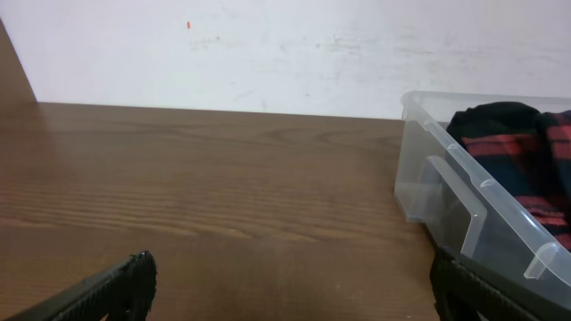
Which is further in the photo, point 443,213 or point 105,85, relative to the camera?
point 105,85

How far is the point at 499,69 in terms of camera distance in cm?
57.5

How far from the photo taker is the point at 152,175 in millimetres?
412

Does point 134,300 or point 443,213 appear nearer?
point 134,300

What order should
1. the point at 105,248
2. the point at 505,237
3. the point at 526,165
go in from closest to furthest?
the point at 505,237 → the point at 526,165 → the point at 105,248

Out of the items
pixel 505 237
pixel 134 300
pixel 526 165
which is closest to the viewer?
pixel 134 300

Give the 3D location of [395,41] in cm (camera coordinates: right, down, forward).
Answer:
(20.2, -22.9, 54.7)

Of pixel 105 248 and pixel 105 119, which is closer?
pixel 105 248

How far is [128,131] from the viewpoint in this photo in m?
0.521

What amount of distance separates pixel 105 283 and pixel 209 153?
0.407 metres

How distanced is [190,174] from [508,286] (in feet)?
1.315

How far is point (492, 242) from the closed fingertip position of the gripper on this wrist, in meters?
0.202

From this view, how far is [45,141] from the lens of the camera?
0.480 m

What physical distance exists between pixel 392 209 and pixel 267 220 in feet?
0.532

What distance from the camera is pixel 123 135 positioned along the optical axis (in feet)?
1.673

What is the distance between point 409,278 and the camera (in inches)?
11.27

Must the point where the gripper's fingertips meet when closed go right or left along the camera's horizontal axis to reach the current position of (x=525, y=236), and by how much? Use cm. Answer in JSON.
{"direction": "right", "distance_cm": 13.7}

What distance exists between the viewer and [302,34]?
1.777ft

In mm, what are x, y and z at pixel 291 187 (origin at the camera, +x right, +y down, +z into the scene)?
(3, 36, 404)

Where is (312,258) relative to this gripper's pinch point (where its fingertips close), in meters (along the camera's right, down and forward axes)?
(0.026, 0.067, 0.206)

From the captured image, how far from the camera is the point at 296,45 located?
0.551 m

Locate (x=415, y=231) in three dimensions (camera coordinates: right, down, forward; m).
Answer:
(0.150, 0.083, 0.344)

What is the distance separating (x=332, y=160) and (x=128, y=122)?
1.290 ft

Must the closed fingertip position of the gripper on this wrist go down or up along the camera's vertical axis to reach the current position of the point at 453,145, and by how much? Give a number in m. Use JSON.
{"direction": "up", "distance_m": 0.048}

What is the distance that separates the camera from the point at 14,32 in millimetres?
548

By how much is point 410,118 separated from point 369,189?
4.94 inches

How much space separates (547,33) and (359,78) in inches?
13.88
